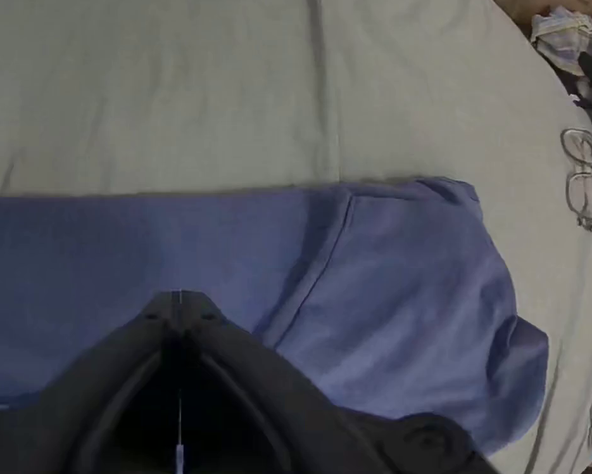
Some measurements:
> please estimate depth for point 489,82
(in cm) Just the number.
36.3
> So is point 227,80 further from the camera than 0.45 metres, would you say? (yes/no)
no
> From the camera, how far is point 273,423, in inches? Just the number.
2.5
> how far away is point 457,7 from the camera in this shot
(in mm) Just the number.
414
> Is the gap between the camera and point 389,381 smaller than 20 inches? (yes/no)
yes
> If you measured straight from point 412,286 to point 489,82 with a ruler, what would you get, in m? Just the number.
0.281
